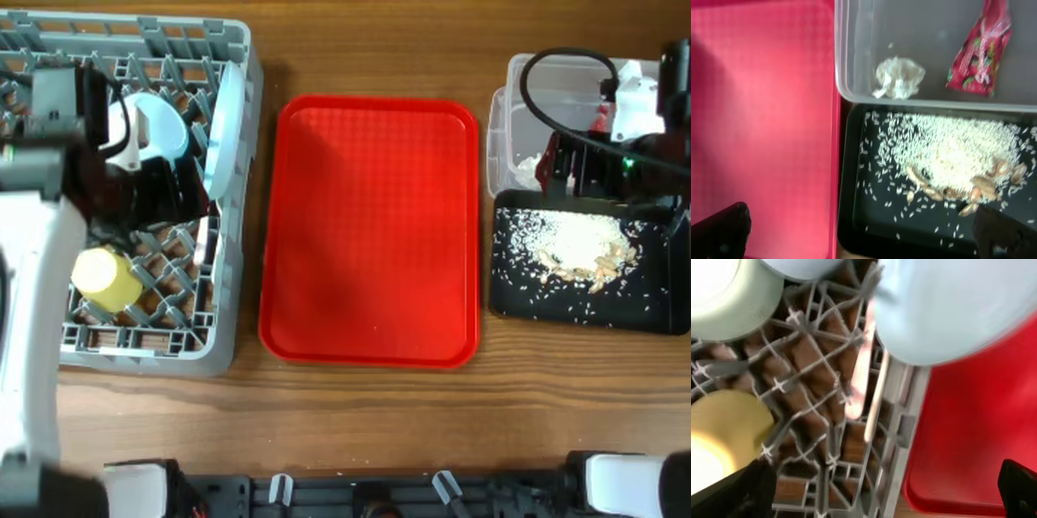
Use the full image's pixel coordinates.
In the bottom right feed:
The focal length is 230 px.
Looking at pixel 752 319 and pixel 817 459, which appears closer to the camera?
pixel 752 319

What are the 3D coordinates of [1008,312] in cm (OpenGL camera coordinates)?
(7.8, 4.1, -11.8)

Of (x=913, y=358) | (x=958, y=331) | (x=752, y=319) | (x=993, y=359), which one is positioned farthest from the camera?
(x=993, y=359)

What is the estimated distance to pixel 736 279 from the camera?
6.64 inches

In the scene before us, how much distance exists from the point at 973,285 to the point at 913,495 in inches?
10.67

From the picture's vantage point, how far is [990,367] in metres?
0.304

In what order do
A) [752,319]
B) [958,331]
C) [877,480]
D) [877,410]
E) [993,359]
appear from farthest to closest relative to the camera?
[993,359] → [877,410] → [877,480] → [752,319] → [958,331]

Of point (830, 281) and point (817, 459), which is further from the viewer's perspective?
point (817, 459)

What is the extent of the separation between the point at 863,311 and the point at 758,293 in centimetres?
10.9

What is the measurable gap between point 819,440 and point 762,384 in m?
0.088

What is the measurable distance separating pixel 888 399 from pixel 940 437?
112 mm

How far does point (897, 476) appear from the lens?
0.200 meters

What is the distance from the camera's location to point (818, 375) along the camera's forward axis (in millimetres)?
275

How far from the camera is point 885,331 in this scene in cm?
20.4

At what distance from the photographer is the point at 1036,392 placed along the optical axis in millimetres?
320

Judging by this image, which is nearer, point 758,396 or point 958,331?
point 958,331

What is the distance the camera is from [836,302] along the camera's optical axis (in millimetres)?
258

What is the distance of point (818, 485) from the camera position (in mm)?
243

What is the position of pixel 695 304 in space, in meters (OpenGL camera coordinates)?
(-0.112, 0.056, -0.167)

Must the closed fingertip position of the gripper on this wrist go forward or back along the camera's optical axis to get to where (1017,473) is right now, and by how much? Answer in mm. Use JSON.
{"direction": "back", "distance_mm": 18}

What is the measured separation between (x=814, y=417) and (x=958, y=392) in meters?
0.188

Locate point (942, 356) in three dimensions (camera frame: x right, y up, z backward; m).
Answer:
(0.053, 0.022, -0.153)

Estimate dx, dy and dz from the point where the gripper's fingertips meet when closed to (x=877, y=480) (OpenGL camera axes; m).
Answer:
(0.006, -0.060, -0.143)

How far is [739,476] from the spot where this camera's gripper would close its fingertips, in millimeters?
52

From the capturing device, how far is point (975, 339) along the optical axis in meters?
0.133

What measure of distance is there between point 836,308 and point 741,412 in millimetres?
129

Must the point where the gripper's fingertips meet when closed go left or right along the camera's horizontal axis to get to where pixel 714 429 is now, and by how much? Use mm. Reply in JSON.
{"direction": "left", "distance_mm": 109}
